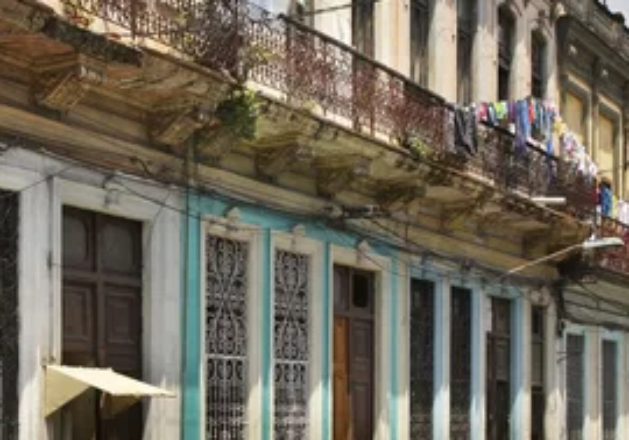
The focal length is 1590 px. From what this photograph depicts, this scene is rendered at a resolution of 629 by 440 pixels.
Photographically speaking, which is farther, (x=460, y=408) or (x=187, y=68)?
(x=460, y=408)

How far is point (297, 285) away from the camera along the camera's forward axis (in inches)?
709

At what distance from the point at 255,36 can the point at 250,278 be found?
102 inches

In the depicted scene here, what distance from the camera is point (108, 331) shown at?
14.5 metres

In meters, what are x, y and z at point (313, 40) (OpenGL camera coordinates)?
(-0.01, 1.98, -17.62)

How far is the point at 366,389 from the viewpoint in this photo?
19.8 meters

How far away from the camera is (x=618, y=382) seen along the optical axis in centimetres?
3040

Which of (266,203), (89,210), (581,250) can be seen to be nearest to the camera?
(89,210)

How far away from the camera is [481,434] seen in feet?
76.0

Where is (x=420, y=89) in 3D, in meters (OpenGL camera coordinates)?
(1.32, 1.64, -20.11)

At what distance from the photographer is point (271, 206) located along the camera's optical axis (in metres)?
17.3

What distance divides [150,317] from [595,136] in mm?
16764

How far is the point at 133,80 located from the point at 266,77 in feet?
8.86

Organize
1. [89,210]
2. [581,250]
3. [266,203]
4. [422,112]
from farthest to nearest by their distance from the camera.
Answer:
[581,250]
[422,112]
[266,203]
[89,210]

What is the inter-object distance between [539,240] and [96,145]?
12.5m

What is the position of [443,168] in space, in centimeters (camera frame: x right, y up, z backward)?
(161, 64, -2008)

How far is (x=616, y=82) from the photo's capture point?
31.5 metres

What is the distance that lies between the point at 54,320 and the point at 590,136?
18140mm

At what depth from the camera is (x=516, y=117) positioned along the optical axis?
23.6 meters

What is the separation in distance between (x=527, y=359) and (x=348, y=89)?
8426 millimetres

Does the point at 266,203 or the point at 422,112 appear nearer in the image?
the point at 266,203

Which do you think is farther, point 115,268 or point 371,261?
point 371,261

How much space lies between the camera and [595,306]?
1138 inches
